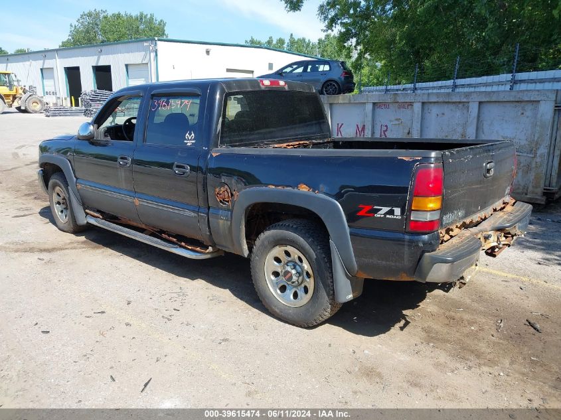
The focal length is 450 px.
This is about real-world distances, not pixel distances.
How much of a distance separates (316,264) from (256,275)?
67cm

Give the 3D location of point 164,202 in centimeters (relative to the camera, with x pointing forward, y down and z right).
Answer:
(439, -7, -114)

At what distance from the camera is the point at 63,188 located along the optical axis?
5891 mm

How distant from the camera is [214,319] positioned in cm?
381

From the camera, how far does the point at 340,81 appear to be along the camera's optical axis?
15992 mm

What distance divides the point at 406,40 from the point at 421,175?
20.6 meters

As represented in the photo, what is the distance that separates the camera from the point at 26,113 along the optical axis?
111ft

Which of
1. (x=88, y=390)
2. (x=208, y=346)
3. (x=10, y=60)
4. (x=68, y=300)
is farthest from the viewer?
(x=10, y=60)

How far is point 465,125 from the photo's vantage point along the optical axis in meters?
7.82

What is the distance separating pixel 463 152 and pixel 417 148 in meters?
1.69

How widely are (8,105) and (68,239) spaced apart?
1328 inches

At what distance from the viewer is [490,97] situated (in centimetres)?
740

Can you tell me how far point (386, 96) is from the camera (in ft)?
29.2

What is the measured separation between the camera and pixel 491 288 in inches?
173

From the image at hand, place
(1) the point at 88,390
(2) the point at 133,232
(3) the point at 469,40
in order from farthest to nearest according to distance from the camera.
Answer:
(3) the point at 469,40 > (2) the point at 133,232 > (1) the point at 88,390

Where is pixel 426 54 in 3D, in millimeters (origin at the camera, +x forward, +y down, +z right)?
(21844, -7610, 7155)

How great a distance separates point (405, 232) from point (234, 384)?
1.51 meters

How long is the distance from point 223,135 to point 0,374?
2.48 meters

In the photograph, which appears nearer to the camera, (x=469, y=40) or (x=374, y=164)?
(x=374, y=164)

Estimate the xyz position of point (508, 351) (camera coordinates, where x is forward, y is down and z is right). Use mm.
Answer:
(3320, 1053, 1696)

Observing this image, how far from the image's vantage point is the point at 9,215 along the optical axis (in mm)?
7266

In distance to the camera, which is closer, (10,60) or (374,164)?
(374,164)

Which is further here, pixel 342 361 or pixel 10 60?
pixel 10 60
